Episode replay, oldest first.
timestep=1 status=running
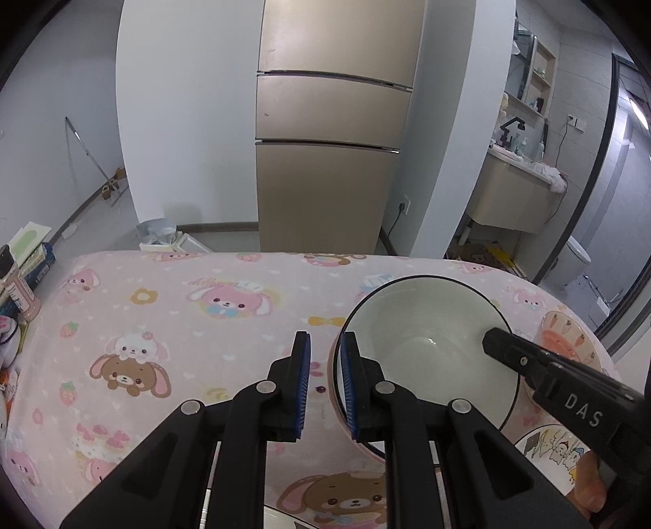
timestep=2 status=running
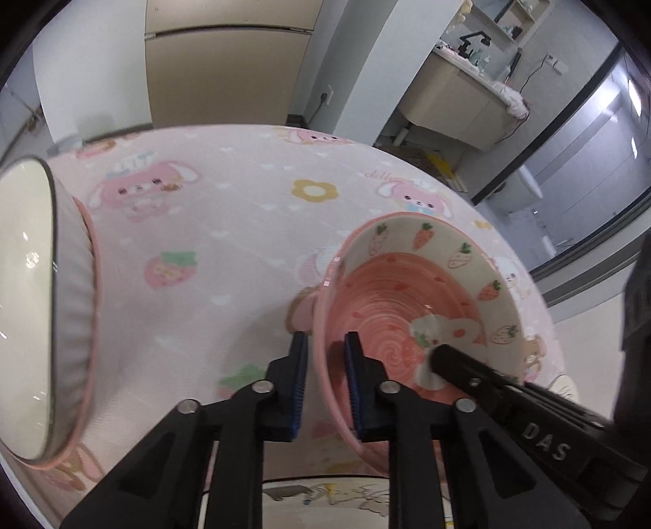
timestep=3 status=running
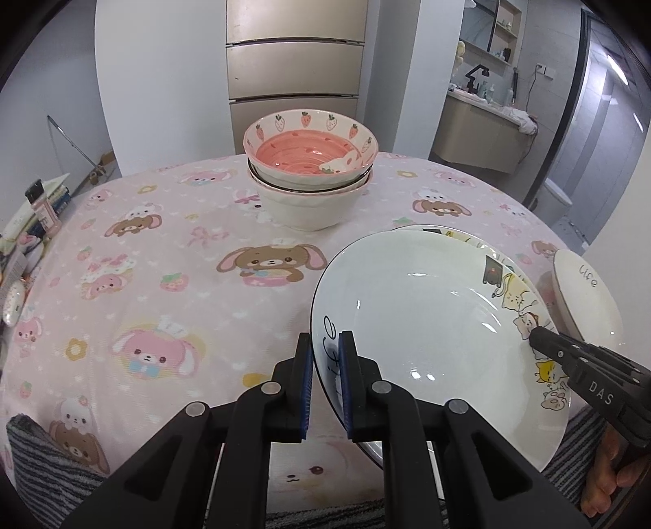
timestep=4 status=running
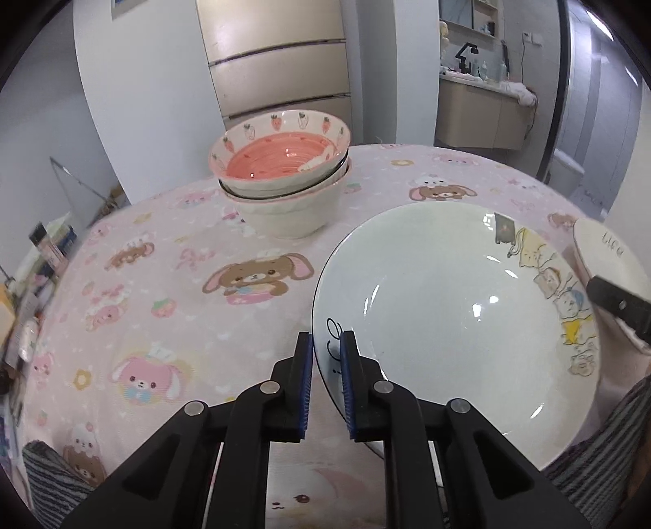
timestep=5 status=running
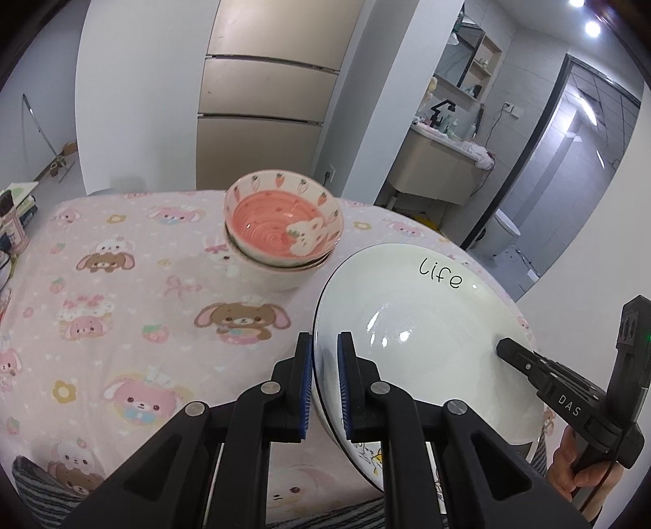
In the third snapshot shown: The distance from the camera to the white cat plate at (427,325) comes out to eighteen centimetres.
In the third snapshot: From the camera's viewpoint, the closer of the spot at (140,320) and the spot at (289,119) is the spot at (140,320).
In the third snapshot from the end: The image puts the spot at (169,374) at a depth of fifteen centimetres.
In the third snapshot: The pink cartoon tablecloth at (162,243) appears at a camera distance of twenty-three centimetres.
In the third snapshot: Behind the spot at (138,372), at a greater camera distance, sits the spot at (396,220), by fourteen centimetres.
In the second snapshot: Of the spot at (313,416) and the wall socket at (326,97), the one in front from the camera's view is the spot at (313,416).
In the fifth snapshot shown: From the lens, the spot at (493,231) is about one hundred ninety-four centimetres away.
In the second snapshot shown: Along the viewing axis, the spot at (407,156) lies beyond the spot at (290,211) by one hundred thirty-nine centimetres.
